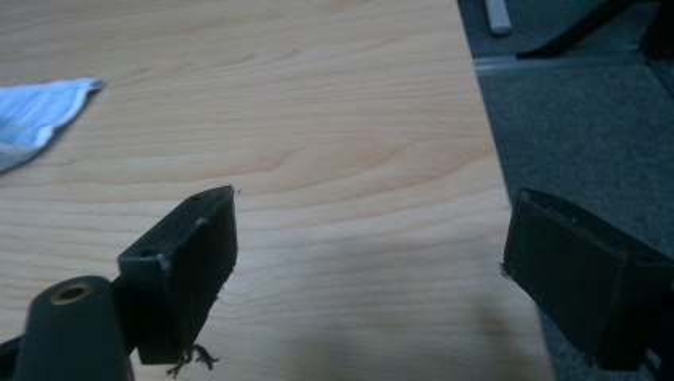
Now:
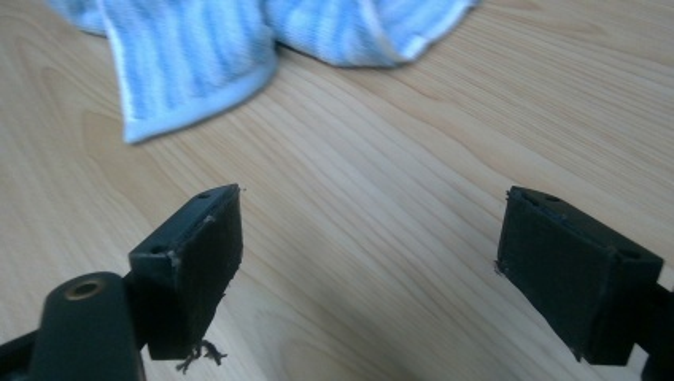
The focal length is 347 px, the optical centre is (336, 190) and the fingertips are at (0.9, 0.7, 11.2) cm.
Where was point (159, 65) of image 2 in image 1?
out of view
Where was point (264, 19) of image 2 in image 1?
out of view
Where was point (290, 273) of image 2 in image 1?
out of view
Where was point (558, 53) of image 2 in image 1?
[164, 88]
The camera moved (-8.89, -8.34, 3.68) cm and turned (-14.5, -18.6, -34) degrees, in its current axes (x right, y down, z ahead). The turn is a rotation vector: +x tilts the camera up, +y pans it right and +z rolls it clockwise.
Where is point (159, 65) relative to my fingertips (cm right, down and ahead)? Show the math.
Match in image 1: out of view, so can't triangulate
Depth by eye ~ 19.0 cm
Right of the camera = (x - centre x) * depth / focal length = (159 - 336) * 19.0 / 347 = -9.7 cm
Down from the camera = (y - centre y) * depth / focal length = (65 - 190) * 19.0 / 347 = -6.8 cm
Offset = (right, down, depth) - fingertips = (-9.7, -6.8, 19.0) - (0.9, 0.7, 11.2) = (-10.6, -7.5, 7.8) cm
Would closing now pinch that exact spot? no
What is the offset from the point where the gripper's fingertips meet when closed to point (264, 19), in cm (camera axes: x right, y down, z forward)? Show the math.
Match in image 1: out of view, so can't triangulate
Depth by eye ~ 18.6 cm
Right of the camera = (x - centre x) * depth / focal length = (264 - 336) * 18.6 / 347 = -3.9 cm
Down from the camera = (y - centre y) * depth / focal length = (19 - 190) * 18.6 / 347 = -9.2 cm
Offset = (right, down, depth) - fingertips = (-3.9, -9.2, 18.6) - (0.9, 0.7, 11.2) = (-4.8, -9.9, 7.4) cm
Would closing now pinch that exact spot? no
